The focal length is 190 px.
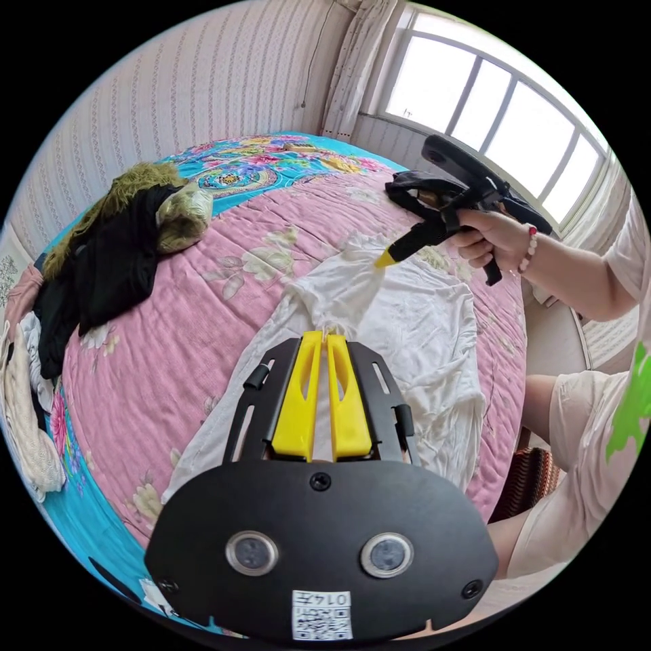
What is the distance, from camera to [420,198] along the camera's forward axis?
1.679ft

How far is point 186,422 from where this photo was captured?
17.7cm

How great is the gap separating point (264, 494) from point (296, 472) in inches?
0.46

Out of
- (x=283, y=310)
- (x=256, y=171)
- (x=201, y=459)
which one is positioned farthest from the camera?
(x=256, y=171)

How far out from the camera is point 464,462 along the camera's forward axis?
0.20 meters

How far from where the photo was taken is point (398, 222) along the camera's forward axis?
0.49m

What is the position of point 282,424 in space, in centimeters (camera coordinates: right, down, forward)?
(-1.7, 3.6, 6.8)

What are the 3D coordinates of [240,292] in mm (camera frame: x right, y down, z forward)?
(-135, -61, 275)

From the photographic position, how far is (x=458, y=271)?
437 millimetres

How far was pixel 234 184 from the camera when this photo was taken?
1.500 ft

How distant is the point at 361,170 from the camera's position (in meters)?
0.73

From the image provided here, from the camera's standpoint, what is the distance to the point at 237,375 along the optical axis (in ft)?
0.71

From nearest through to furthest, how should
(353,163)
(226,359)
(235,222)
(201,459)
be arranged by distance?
(201,459)
(226,359)
(235,222)
(353,163)

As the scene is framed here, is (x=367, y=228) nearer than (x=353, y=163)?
Yes

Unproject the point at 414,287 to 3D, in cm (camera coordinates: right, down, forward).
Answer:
(18.3, -9.3, 36.9)

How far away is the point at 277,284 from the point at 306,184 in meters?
0.46

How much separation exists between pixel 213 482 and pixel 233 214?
0.51m

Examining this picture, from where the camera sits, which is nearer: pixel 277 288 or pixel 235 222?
pixel 277 288

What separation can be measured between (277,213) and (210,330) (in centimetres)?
32.7

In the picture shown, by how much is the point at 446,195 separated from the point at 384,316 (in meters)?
0.56

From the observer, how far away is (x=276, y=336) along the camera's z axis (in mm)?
249

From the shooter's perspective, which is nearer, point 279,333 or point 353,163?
point 279,333

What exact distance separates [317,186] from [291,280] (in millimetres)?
449
